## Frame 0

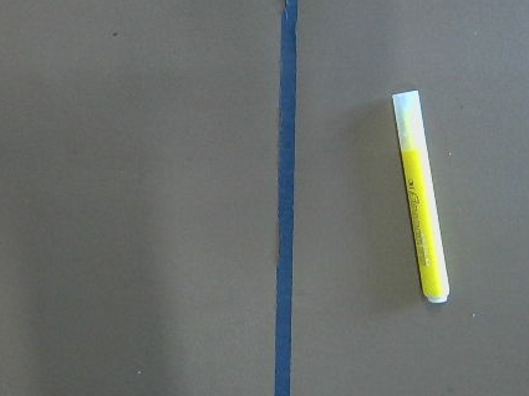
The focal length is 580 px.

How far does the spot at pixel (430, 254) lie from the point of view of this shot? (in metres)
0.369 m
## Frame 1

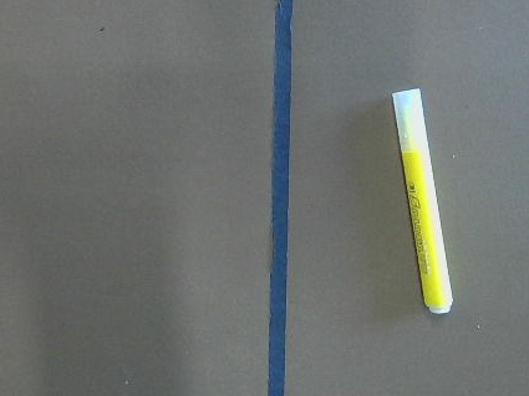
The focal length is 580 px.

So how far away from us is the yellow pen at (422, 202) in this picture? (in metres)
0.345 m
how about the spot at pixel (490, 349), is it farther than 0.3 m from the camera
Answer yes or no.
yes
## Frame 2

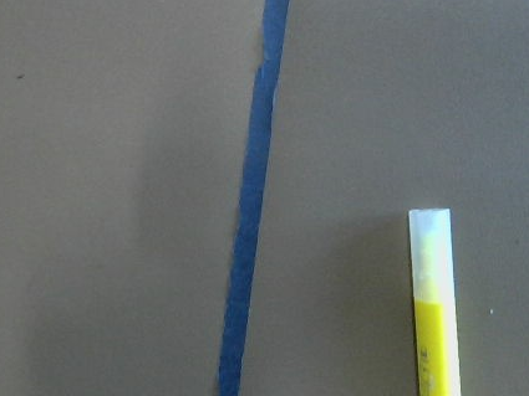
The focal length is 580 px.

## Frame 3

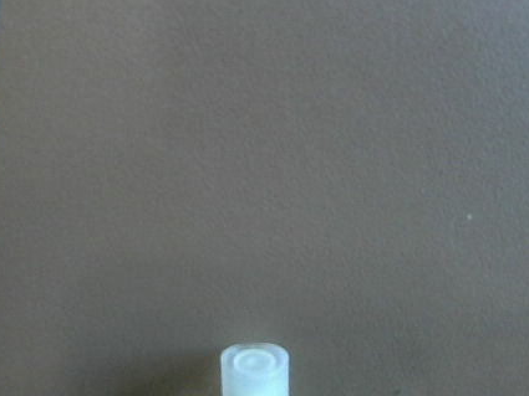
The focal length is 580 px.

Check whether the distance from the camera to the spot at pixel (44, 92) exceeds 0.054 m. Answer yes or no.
yes
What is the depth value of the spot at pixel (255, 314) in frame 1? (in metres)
0.357 m
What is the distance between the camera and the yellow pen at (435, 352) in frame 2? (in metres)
0.238 m
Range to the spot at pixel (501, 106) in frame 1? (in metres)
0.348 m
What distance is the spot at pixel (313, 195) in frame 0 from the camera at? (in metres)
0.369 m
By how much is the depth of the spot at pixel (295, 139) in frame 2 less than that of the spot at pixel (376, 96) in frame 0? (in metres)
0.120 m
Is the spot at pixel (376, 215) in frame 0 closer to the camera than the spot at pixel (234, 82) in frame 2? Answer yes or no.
no
